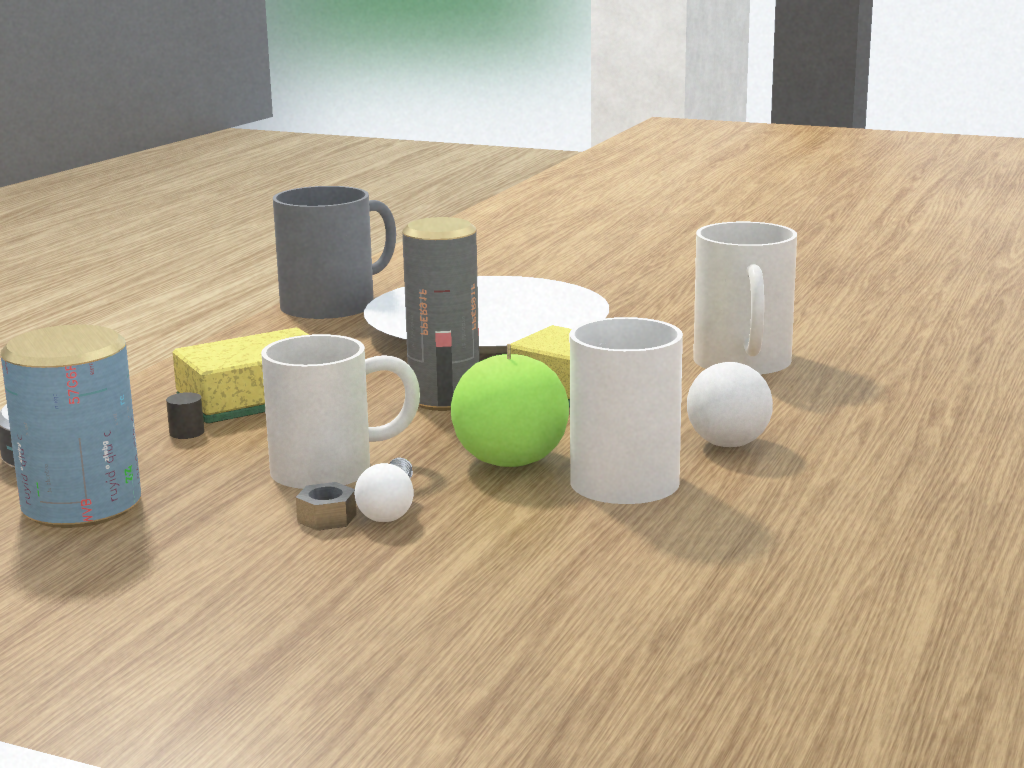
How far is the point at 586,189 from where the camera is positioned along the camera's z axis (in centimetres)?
185.3

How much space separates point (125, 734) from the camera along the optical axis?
0.741m

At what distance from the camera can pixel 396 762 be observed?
0.715 m

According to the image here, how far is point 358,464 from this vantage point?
40.38 inches

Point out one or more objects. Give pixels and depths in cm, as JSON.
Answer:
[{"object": "nut", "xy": [326, 506], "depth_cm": 95.1}]

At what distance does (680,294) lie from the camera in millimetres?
1428

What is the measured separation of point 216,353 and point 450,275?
0.617 feet

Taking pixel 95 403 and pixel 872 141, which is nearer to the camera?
pixel 95 403

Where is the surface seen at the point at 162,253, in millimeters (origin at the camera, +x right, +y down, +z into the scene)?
(-1020, -381, 4594)

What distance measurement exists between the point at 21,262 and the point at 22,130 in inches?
47.80

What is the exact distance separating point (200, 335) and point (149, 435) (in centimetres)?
276.9

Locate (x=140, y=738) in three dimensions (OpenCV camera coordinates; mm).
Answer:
(-174, 166, 737)

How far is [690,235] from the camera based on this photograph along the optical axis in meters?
1.635

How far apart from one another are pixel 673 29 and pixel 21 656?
3.171 m

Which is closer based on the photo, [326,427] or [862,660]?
[862,660]

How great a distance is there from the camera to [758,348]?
1.176 m

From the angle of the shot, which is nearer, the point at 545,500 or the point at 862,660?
the point at 862,660

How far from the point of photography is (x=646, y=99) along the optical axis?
3.839 metres
